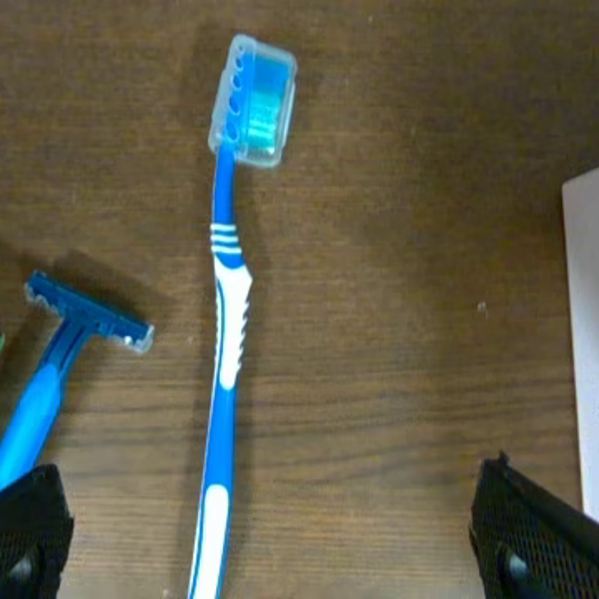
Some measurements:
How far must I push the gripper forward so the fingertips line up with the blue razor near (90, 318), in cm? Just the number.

7.7

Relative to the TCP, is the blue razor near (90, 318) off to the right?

no

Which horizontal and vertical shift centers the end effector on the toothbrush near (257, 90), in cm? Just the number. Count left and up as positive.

(0.5, 5.7)

